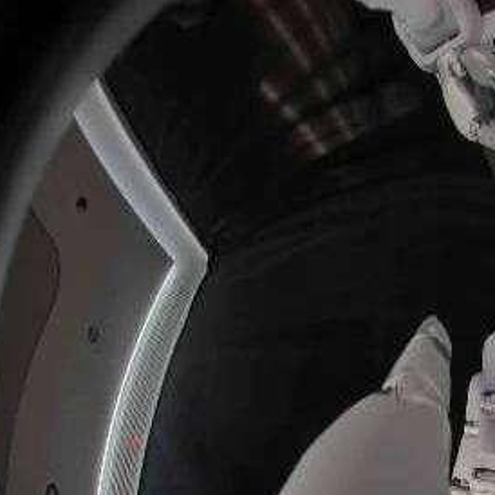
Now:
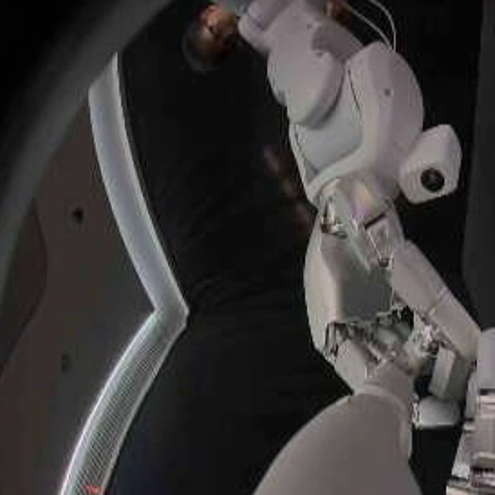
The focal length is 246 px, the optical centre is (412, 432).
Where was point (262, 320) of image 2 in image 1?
[284, 244]
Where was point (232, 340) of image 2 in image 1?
[256, 270]
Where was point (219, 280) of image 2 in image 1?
[234, 221]
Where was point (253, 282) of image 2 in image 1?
[269, 212]
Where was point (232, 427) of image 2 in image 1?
[267, 345]
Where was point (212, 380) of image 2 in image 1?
[242, 311]
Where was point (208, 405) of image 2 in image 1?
[241, 334]
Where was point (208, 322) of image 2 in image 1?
[229, 260]
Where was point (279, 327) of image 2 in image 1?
[301, 245]
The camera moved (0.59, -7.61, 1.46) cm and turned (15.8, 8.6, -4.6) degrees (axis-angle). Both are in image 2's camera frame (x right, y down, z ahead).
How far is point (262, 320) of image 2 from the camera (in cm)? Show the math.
Match in image 1: (284, 244)
Lens distortion: too large to triangulate
Estimated depth ≈ 110.2 cm
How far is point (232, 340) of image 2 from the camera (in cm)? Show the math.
Match in image 1: (256, 270)
Lens distortion: too large to triangulate
Estimated depth ≈ 103.4 cm
